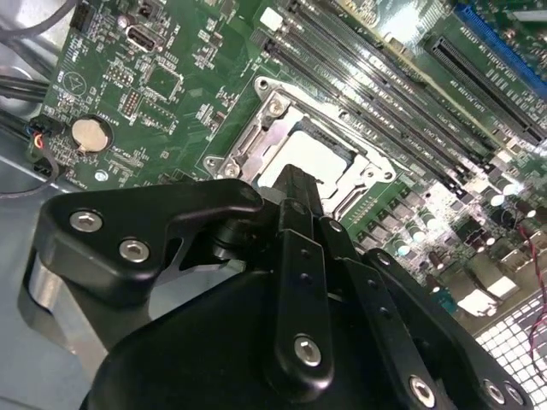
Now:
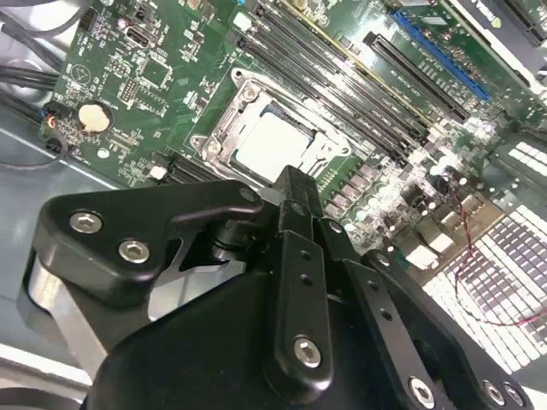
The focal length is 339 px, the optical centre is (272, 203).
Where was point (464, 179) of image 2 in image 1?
[533, 211]
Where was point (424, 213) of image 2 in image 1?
[480, 249]
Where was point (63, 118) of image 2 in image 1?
[55, 135]
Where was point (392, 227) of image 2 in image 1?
[440, 265]
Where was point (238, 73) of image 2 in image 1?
[263, 82]
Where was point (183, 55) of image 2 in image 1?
[196, 61]
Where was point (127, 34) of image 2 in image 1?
[129, 35]
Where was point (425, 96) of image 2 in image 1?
[490, 112]
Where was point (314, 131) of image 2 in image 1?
[353, 153]
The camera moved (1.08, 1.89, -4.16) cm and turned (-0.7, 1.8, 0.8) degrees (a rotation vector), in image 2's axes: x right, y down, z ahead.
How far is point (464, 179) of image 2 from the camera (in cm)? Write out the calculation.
Same point in image 1: (533, 211)
Lens distortion: small
Corrected for the turn = (533, 211) rotated by (0.7, -1.8, -0.8) degrees = (516, 203)
Disparity in x = 516 - 464 = 52 px
Pixels from centre = 516 - 272 = 244 px
Depth = (focal length × move right - pixels from centre × move ahead) / disparity = (339 × 1.08 - 244 × (-4.16)) / 52 = (366.12 - (-1015.04)) / 52 = 1381.16 / 52 = 26.6 cm
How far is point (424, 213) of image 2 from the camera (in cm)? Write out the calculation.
Same point in image 1: (480, 249)
Lens distortion: small
Corrected for the turn = (480, 249) rotated by (0.7, -1.8, -0.8) degrees = (466, 241)
Disparity in x = 466 - 424 = 42 px
Pixels from centre = 466 - 272 = 194 px
Depth = (focal length × move right - pixels from centre × move ahead) / disparity = (339 × 1.08 - 194 × (-4.16)) / 42 = (366.12 - (-807.04)) / 42 = 1173.16 / 42 = 27.9 cm
